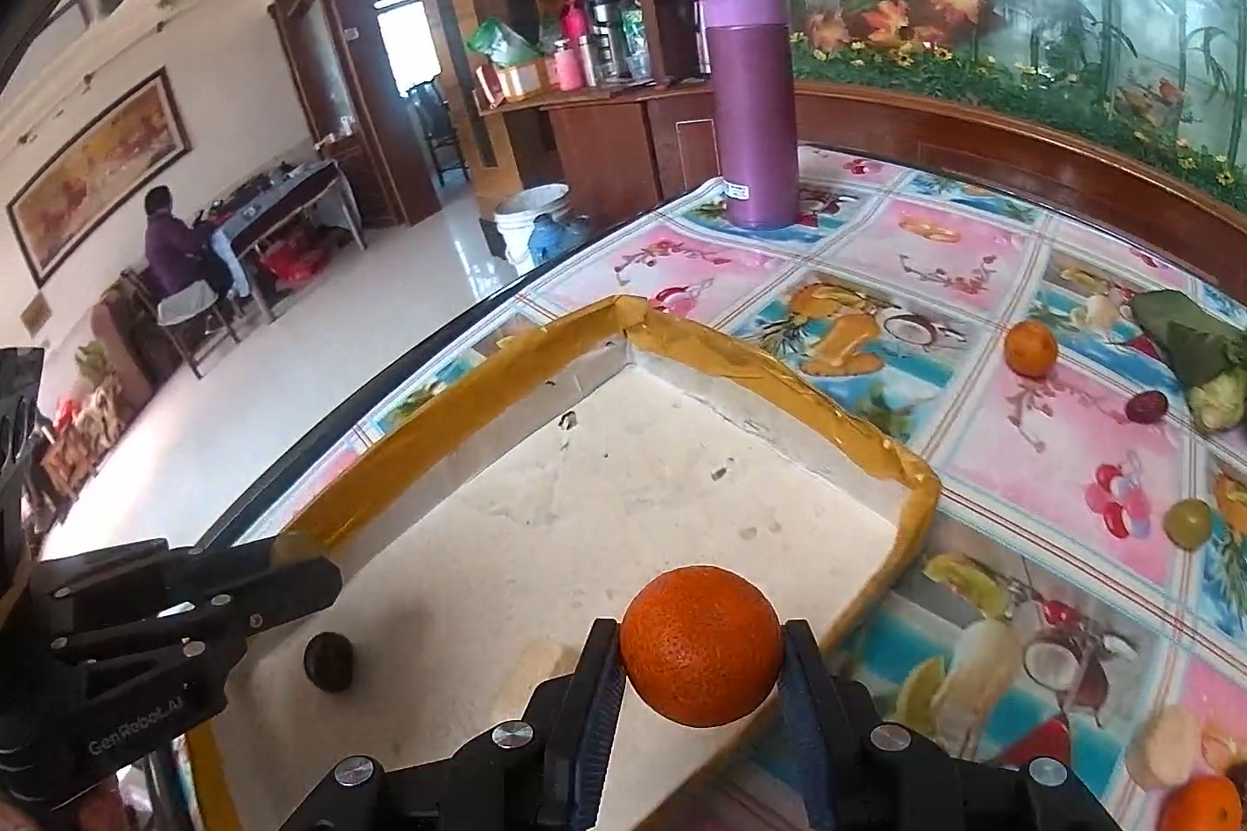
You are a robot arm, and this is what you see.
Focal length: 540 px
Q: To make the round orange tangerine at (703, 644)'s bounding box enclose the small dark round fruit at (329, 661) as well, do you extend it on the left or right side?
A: Left
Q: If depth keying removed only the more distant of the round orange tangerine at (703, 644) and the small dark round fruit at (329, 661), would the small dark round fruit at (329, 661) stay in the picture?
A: No
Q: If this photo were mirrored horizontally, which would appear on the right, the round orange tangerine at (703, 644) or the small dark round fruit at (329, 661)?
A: The small dark round fruit
